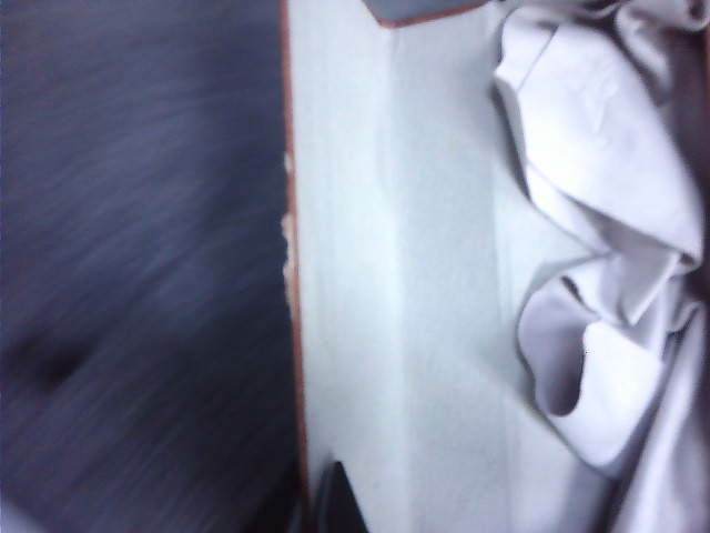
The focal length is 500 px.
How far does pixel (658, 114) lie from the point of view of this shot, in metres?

It's 0.169 metres away.

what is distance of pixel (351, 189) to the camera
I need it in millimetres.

It's roughly 130 millimetres from the lens.

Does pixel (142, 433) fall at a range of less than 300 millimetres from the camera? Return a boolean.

true

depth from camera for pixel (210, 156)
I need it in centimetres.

Approximately 15.1 centimetres.

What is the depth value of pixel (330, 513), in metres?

0.081 metres from the camera.

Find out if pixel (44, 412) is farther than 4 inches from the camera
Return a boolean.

true

